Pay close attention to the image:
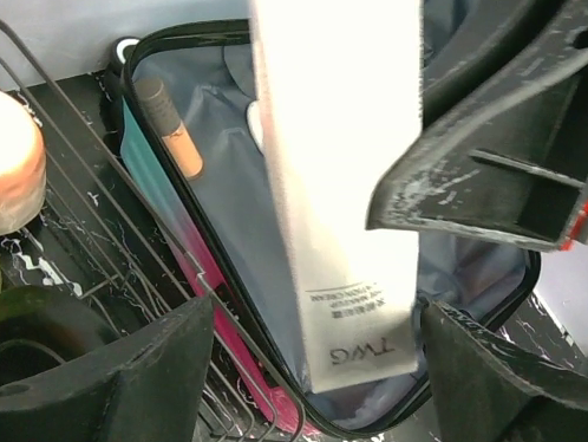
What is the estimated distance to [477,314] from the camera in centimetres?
51.3

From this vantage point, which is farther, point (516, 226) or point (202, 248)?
point (202, 248)

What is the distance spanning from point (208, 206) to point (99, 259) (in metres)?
0.12

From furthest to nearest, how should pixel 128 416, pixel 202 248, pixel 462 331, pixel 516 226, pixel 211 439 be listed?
1. pixel 211 439
2. pixel 202 248
3. pixel 516 226
4. pixel 462 331
5. pixel 128 416

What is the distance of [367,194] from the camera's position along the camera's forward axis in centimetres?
11.9

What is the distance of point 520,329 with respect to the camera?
0.68 meters

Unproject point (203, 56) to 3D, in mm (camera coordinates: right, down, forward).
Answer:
(-91, -167, 484)

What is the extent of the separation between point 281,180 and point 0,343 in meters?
0.28

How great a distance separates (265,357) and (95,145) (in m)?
0.29

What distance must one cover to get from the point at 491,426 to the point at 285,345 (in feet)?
1.28

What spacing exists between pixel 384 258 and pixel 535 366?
0.168ft

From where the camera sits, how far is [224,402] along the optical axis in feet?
1.44

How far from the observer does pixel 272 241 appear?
0.51 meters

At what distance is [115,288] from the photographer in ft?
1.43

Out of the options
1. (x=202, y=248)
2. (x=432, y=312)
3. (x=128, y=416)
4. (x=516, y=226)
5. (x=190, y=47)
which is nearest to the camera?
(x=128, y=416)

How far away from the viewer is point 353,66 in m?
0.11

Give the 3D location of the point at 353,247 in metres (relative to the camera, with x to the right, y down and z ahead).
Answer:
(0.016, 0.007, 0.123)

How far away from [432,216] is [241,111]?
0.46 meters

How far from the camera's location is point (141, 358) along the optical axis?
9.1cm

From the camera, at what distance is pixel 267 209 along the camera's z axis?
0.52 m

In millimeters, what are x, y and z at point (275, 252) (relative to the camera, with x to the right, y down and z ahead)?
(-19, 35, 509)

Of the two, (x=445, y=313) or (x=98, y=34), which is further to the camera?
(x=98, y=34)

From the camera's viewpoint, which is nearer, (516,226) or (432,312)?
(432,312)
